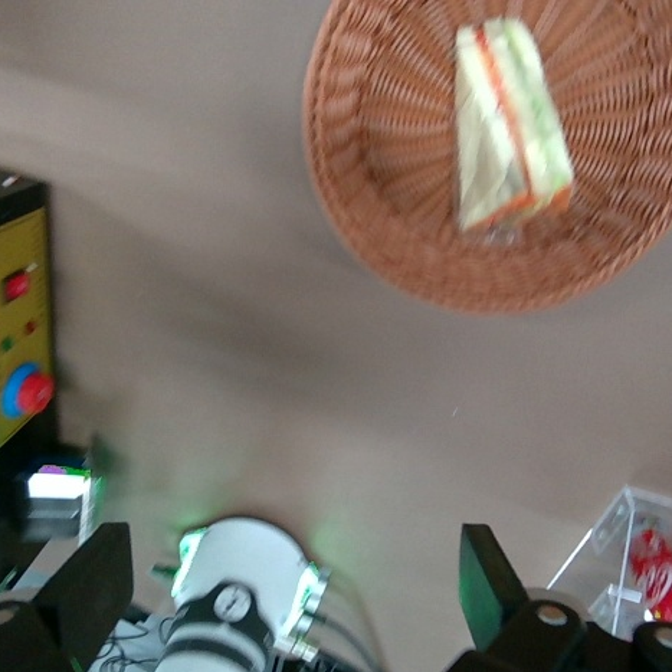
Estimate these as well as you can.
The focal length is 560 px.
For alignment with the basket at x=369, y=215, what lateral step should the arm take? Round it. Right 4 cm
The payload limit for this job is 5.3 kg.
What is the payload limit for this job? The payload limit is 5.3 kg.
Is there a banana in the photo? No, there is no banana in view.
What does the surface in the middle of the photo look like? A plain, smooth greyish-beige surface
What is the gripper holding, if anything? Nothing
